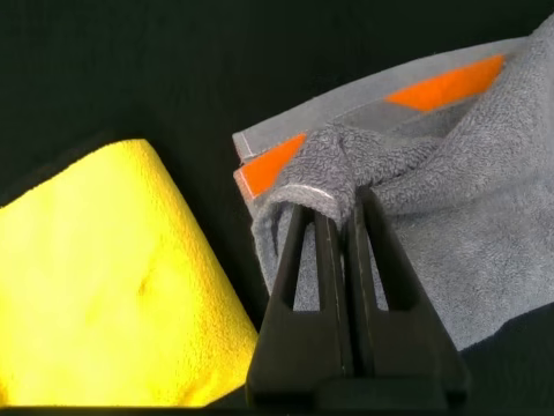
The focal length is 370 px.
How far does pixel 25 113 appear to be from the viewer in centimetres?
24.7

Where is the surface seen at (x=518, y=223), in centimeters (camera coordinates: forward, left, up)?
(21.4, -14.5, -0.9)

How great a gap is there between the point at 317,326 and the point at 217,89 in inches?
8.48

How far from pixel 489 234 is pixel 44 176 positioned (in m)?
0.27

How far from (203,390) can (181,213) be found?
92mm

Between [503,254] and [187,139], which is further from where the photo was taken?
[187,139]

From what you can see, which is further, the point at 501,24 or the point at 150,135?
the point at 501,24

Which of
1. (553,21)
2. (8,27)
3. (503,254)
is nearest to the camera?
(503,254)

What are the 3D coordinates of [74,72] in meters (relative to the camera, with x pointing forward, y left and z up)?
(0.253, 0.133, 0.090)

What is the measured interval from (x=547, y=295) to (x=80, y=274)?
0.866 ft

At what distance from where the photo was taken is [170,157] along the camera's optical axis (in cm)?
24.7

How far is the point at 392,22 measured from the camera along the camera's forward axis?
0.886 ft

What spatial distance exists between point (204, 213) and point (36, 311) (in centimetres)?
10.1

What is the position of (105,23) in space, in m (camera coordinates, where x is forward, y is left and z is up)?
(0.259, 0.116, 0.126)

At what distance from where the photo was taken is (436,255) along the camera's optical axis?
190 mm

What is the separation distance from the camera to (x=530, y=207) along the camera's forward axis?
0.22 meters

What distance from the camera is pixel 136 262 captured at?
0.635ft

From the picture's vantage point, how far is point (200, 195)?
24.4 cm

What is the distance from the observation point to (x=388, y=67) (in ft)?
0.87

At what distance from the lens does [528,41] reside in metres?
0.23

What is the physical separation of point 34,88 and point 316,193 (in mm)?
235

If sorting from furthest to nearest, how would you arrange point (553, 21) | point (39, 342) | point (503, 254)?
point (553, 21) → point (503, 254) → point (39, 342)
